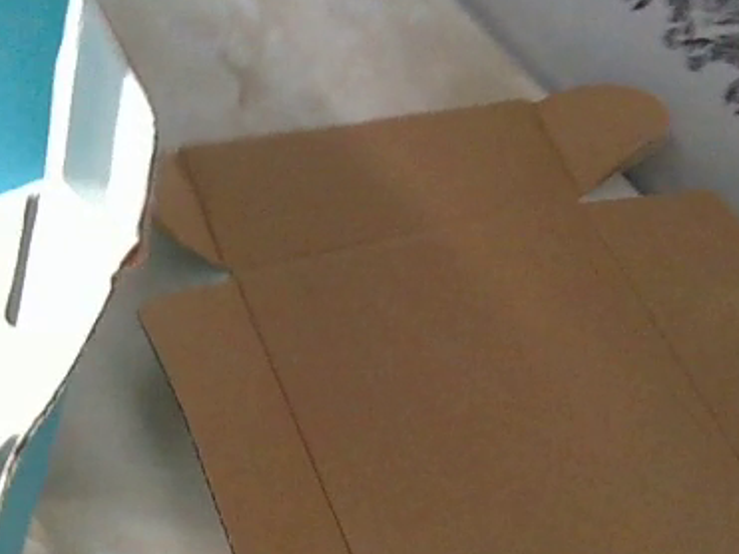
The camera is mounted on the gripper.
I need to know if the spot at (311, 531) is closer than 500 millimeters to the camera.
yes
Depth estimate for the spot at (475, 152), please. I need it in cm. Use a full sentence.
Seen from the camera, the spot at (475, 152) lies at a depth of 30.3 centimeters.
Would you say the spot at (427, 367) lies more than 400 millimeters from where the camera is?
no
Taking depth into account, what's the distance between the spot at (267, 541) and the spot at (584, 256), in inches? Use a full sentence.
As the crow flies, the spot at (267, 541) to the spot at (584, 256) is 6.5 inches.
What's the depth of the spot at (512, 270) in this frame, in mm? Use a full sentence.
The estimated depth of the spot at (512, 270) from the camera is 277 millimeters.
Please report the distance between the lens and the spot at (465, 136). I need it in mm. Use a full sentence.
The camera sees the spot at (465, 136) at a depth of 305 millimeters.
